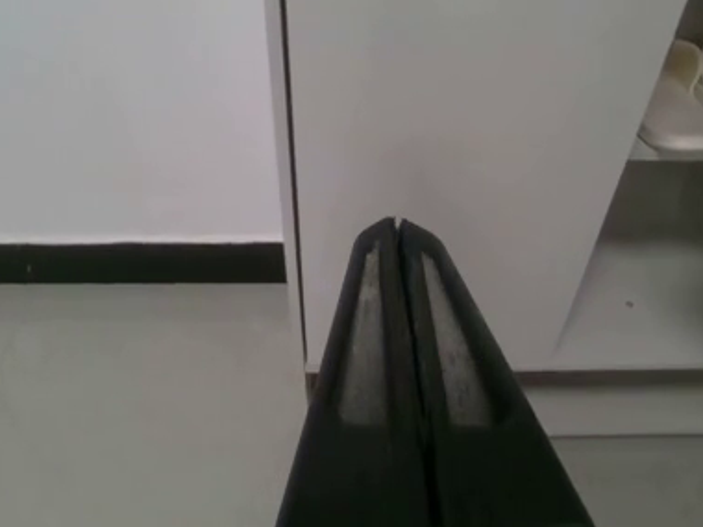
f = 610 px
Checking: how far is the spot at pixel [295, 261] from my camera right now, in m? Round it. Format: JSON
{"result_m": 0.54}
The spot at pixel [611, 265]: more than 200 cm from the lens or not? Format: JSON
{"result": false}
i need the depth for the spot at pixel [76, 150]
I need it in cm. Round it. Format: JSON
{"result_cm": 81}
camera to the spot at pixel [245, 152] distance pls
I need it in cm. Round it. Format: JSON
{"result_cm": 82}
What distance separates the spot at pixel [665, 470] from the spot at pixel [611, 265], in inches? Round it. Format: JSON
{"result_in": 11}
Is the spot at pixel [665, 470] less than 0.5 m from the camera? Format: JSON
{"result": false}
